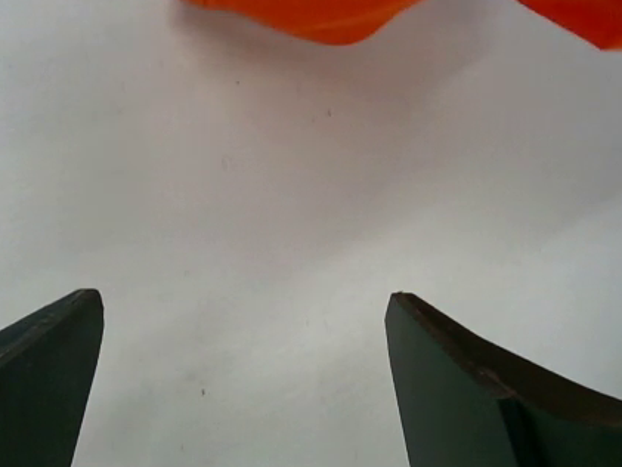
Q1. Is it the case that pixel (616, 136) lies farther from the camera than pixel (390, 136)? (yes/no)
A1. yes

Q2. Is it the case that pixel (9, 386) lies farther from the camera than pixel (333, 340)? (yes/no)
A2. no

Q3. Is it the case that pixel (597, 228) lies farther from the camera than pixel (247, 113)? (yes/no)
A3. yes

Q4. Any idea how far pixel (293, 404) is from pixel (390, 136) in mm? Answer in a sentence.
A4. As the crow flies, pixel (293, 404) to pixel (390, 136) is 127 mm.

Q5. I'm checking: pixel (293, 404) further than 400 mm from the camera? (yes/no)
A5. no

